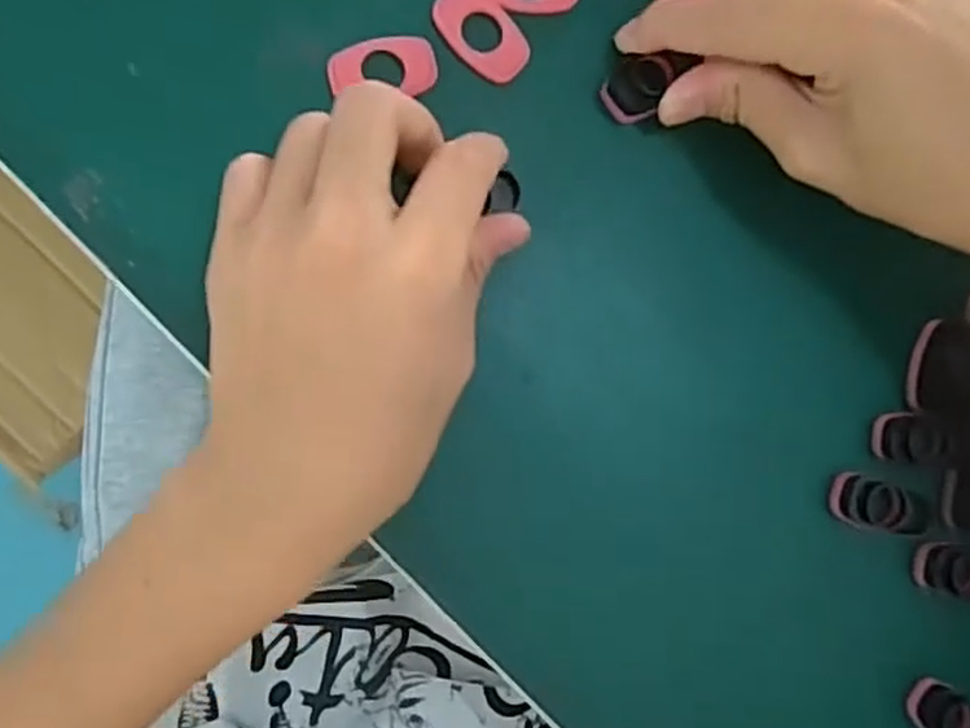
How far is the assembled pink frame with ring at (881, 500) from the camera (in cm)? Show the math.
Edge pixels: (827, 491), (935, 523)
Real size ≈ 3.8 cm
Size in the image = √((935 − 827)² + (523 − 491)²) = 113 px
Focal length ≈ 840 px
Depth = focal length × real size / size in the image = 840 × 3.8 / 113 = 28.2 cm
